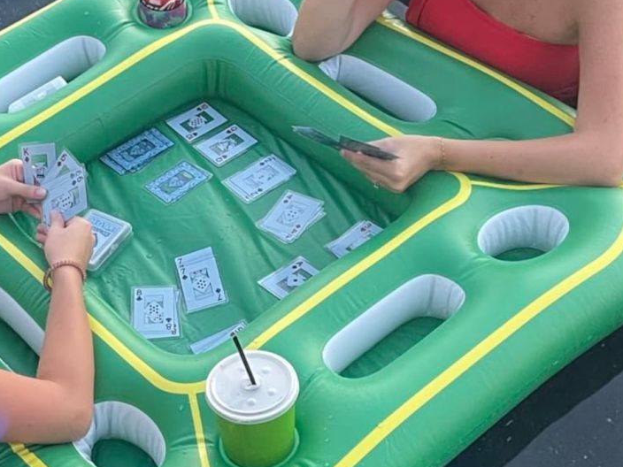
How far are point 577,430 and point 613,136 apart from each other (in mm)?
735

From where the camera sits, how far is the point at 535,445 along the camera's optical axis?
7.65 feet

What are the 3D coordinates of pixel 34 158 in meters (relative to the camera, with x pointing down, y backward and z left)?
(-0.19, -2.46, 0.72)

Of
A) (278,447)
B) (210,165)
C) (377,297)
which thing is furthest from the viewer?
(210,165)

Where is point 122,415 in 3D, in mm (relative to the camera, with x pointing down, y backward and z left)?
(408, -2144, 425)

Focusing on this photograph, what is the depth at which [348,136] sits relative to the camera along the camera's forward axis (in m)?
2.66

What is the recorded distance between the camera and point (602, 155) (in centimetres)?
240

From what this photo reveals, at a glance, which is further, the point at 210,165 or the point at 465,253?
the point at 210,165

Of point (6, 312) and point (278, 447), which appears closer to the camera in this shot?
point (278, 447)

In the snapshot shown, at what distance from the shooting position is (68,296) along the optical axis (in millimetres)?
2109

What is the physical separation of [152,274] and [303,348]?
57cm

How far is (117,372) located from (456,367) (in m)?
0.76

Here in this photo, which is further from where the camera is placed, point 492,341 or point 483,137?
point 483,137

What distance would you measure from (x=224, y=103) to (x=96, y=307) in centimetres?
97

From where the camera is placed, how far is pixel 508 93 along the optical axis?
267cm

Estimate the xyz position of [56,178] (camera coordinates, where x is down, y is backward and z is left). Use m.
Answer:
(-0.14, -2.48, 0.67)

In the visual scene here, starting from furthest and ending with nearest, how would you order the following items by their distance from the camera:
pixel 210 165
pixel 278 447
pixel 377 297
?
pixel 210 165 > pixel 377 297 > pixel 278 447

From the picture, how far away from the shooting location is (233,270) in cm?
254

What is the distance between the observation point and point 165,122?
295cm

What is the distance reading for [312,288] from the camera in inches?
90.2

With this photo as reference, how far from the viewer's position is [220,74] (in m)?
2.94

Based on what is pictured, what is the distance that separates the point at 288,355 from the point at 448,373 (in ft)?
1.18

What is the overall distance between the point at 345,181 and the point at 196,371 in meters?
0.82
